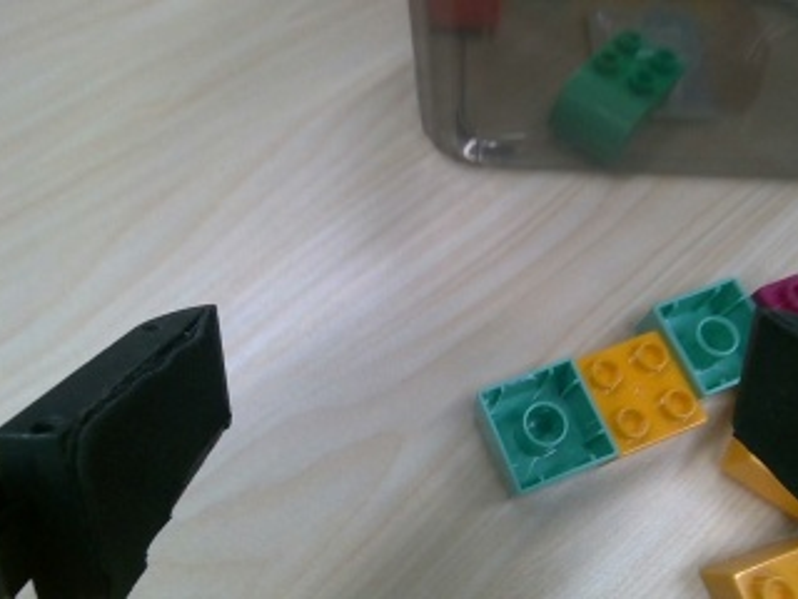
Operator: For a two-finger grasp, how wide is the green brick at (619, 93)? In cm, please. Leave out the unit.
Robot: 3.2
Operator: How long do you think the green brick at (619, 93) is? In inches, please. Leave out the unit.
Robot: 2.1
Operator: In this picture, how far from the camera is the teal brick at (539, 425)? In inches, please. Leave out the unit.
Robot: 6.4
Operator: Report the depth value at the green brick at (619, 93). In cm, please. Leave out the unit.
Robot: 21.2
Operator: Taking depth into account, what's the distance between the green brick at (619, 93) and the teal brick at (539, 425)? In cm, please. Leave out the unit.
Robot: 13.5
